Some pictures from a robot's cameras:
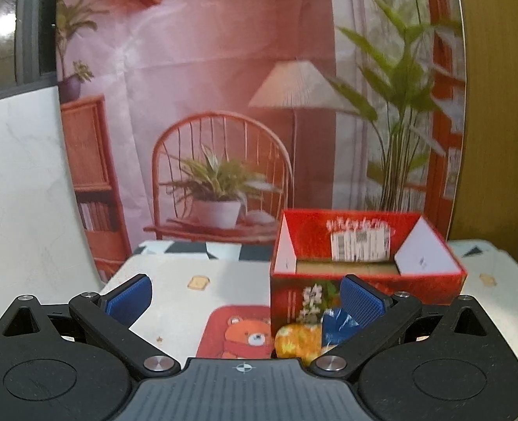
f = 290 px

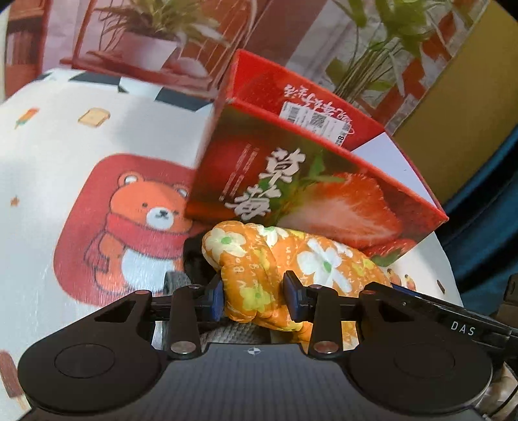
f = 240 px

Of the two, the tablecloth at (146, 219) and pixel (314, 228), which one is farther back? pixel (314, 228)
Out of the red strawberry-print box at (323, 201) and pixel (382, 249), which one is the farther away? pixel (382, 249)
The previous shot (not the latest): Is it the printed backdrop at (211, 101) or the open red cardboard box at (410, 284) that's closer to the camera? the open red cardboard box
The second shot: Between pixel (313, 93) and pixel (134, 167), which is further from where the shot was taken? pixel (313, 93)
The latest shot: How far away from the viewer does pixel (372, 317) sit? 2.9 inches
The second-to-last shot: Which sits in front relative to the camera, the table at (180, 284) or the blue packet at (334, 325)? the blue packet
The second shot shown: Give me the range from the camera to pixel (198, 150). 11.9 inches
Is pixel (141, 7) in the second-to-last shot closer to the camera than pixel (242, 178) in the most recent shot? no
